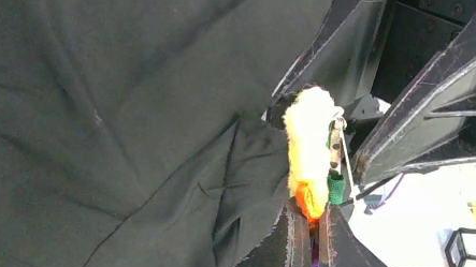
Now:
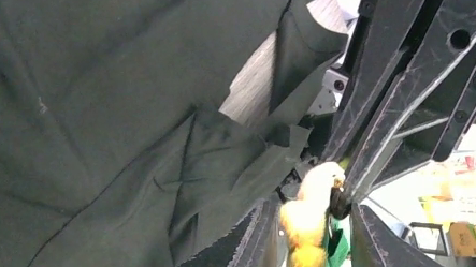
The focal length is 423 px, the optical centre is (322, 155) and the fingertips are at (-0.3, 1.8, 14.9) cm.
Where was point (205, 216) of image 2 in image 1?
[247, 220]
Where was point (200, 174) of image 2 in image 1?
[242, 180]
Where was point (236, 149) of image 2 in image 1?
[277, 156]
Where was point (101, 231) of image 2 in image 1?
[150, 233]
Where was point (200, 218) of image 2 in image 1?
[242, 222]
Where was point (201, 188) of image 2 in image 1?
[243, 193]
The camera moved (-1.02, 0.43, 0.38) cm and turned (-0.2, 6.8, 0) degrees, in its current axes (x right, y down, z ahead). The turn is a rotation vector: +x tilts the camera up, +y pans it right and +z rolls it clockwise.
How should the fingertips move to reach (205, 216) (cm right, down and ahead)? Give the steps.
Match in image 1: (247, 220)
Lens distortion: small
With the camera's turn undone = (247, 220) rotated by (0.2, -6.8, 0) degrees = (194, 220)
Disparity in x = 194 - 205 = -11 px
Pixels from centre = 194 - 322 = -128 px
Depth = (focal length × move right - pixels from centre × move ahead) / disparity = (423 × (-1.02) - (-128) × 0.38) / (-11) = (-431.46 - (-48.64)) / (-11) = -382.82 / (-11) = 34.8 cm
Right of the camera = (x - centre x) × depth / focal length = (205 - 322) × 34.8 / 423 = -9.6 cm
Down from the camera = (y - centre y) × depth / focal length = (216 - 155) × 34.8 / 423 = 5.0 cm
From the fingertips = (right, down, depth) - fingertips = (-9.6, 5.0, 34.8) - (-0.3, 1.8, 14.9) = (-9.3, 3.2, 19.9) cm
If I closed now, would that point be between the fingertips? no
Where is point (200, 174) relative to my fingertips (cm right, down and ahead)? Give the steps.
Match in image 1: (242, 180)
Lens distortion: small
With the camera's turn undone = (242, 180) rotated by (0.2, -6.8, 0) degrees = (189, 179)
Disparity in x = 189 - 200 = -11 px
Pixels from centre = 189 - 322 = -133 px
Depth = (focal length × move right - pixels from centre × move ahead) / disparity = (423 × (-1.02) - (-133) × 0.38) / (-11) = (-431.46 - (-50.54)) / (-11) = -380.92 / (-11) = 34.6 cm
Right of the camera = (x - centre x) × depth / focal length = (200 - 322) × 34.6 / 423 = -10.0 cm
Down from the camera = (y - centre y) × depth / focal length = (174 - 155) × 34.6 / 423 = 1.6 cm
From the fingertips = (right, down, depth) - fingertips = (-10.0, 1.6, 34.6) - (-0.3, 1.8, 14.9) = (-9.7, -0.2, 19.7) cm
If I closed now, would that point be between the fingertips? no
